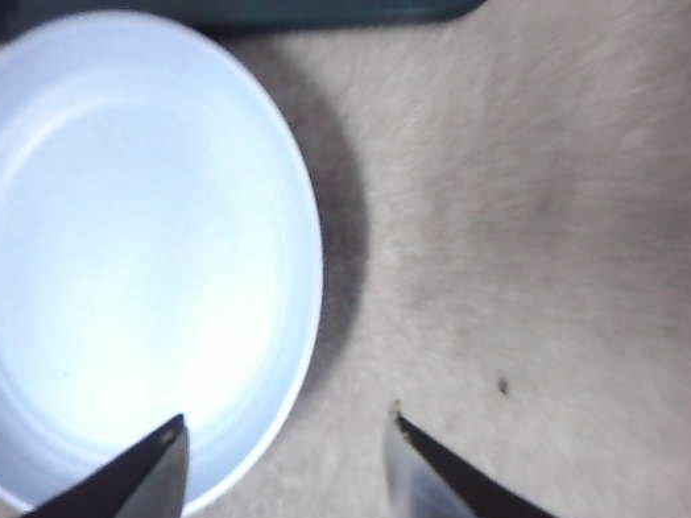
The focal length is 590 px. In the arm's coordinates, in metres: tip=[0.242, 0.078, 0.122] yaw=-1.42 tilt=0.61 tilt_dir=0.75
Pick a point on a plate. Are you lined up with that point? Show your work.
Plate: at (104, 249)
Spot straight below the gripper: (391, 428)
Offset right in the picture ≈ -0.125 m
Offset up in the picture ≈ 0.075 m
Picture right, in the arm's axes = (cos(yaw), sin(yaw)) = (cos(-1.42), sin(-1.42)) = (0.150, -0.989)
Picture up, in the arm's axes = (-sin(yaw), cos(yaw)) = (0.989, 0.150)
Move = offset right * picture right + offset up * picture up = -0.125 * (0.150, -0.989) + 0.075 * (0.989, 0.150) = (0.055, 0.135) m
Target = tip + move = (0.242, 0.078) + (0.055, 0.135) = (0.297, 0.213) m
Length of the move = sqrt(0.055^2 + 0.135^2) = 0.146 m
Lined up (within 0.02 m)? 0.146 >= 0.02, so no
